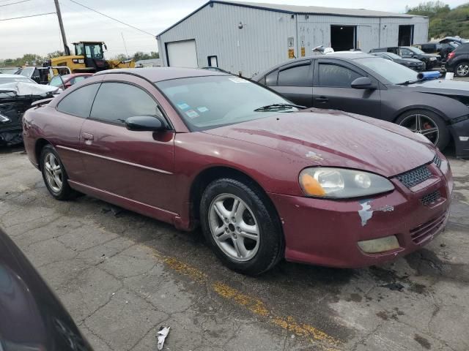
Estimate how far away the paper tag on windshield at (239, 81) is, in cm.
387.7
